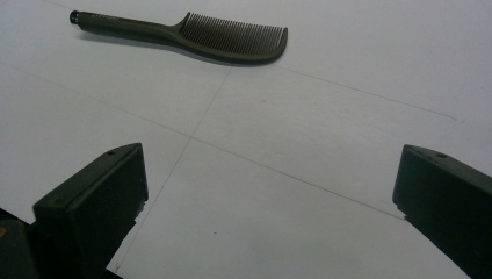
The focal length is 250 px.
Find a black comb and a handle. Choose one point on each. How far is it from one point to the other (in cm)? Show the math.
Black comb: pixel (228, 41), depth ≈ 24.2 cm
Handle: pixel (125, 28), depth ≈ 24.7 cm
Offset across the image ≈ 10.2 cm
Depth offset = 24.7 − 24.2 = 0.5 cm
Distance = √(offset across the image² + depth offset²) = √(10.2² + 0.5²) = 10.2 cm
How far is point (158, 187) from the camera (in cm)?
19.2
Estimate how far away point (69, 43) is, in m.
0.27
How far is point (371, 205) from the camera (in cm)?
17.5
